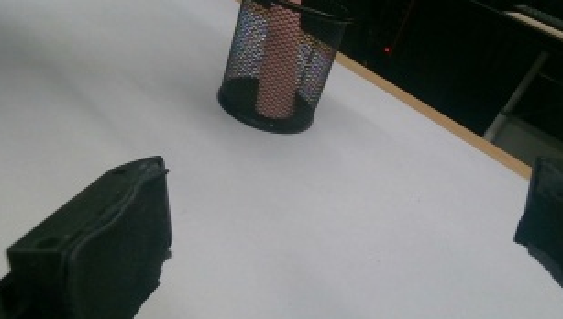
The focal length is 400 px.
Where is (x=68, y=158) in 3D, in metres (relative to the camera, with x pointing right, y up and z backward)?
(-0.116, 0.001, -0.228)

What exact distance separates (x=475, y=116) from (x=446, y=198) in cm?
146.8

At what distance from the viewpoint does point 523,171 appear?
44.5cm

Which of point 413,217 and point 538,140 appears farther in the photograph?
point 538,140

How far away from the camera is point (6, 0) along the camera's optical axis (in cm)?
36.0

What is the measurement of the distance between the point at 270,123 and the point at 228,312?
162 millimetres

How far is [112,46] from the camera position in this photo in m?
0.35

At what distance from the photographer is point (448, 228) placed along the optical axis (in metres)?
0.28

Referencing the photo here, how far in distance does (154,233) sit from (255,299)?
0.12 metres

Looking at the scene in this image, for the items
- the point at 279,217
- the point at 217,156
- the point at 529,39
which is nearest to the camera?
the point at 279,217

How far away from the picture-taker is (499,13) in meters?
0.97

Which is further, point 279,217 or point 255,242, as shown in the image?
point 279,217

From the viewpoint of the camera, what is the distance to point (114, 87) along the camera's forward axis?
300 millimetres

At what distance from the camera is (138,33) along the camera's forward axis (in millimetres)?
390

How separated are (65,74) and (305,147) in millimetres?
182

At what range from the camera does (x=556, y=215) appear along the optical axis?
0.246 feet

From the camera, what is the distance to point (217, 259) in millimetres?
200

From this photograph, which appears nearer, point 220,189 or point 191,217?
point 191,217

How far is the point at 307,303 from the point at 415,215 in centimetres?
12.1

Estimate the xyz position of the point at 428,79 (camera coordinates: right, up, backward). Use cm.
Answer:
(65.1, 35.3, -171.0)

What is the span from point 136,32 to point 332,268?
30.3cm

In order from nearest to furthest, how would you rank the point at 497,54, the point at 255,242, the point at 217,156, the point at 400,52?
1. the point at 255,242
2. the point at 217,156
3. the point at 497,54
4. the point at 400,52

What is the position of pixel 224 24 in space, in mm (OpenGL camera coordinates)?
(-69, 165, -489)
